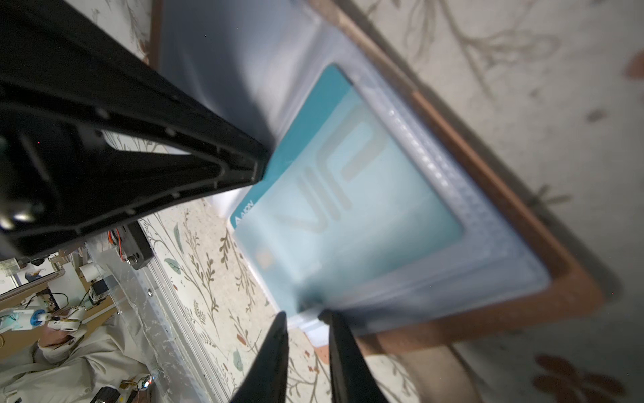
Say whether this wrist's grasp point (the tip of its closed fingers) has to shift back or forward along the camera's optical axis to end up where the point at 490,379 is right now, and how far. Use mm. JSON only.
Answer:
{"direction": "back", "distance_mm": 28}

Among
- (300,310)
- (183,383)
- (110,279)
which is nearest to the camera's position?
(300,310)

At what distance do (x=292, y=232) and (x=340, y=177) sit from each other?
0.109 ft

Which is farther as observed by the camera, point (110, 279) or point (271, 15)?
point (110, 279)

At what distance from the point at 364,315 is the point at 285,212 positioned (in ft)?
0.154

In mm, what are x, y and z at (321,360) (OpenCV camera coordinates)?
(5, 78, 117)

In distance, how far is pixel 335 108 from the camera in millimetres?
66

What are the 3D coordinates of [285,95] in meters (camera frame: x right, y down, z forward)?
(-0.009, -0.032, 0.075)

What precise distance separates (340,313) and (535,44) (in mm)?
90

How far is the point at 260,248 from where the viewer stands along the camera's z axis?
0.358 ft

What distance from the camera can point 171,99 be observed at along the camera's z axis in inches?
2.56

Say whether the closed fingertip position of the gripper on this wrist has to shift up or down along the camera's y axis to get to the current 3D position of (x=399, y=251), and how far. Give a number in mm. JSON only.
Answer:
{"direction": "up", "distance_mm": 36}

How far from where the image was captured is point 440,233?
60mm

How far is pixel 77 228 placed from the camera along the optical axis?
7.3 centimetres

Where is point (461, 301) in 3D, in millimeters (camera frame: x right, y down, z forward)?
(41, 26, 62)

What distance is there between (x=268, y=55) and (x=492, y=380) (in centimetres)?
11.7

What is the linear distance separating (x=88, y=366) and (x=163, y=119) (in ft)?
3.413

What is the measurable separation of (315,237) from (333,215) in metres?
0.013

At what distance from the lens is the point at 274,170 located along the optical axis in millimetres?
89

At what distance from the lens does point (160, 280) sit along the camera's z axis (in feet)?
0.842

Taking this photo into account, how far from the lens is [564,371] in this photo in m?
0.056

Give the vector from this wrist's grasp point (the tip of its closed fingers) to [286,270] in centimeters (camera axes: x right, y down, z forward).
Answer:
(-1.2, -2.0, 0.7)

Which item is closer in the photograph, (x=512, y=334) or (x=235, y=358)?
(x=512, y=334)

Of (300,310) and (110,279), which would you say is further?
(110,279)

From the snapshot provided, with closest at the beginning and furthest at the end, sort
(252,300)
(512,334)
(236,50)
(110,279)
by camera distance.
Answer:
(512,334) → (236,50) → (252,300) → (110,279)

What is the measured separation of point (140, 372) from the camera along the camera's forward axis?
71.4 centimetres

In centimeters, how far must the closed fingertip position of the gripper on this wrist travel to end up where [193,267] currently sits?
13.1
